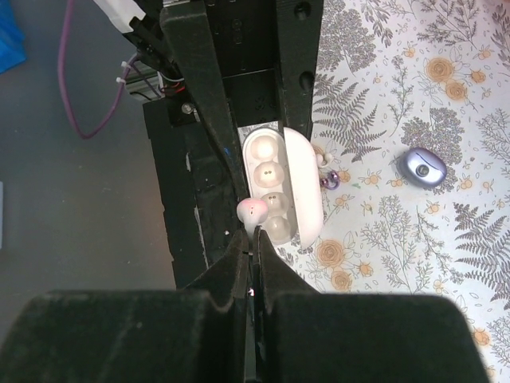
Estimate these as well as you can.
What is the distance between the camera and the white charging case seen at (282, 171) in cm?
17.1 centimetres
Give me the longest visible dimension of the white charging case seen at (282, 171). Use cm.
5.9 centimetres
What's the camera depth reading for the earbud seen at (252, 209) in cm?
14.9 centimetres
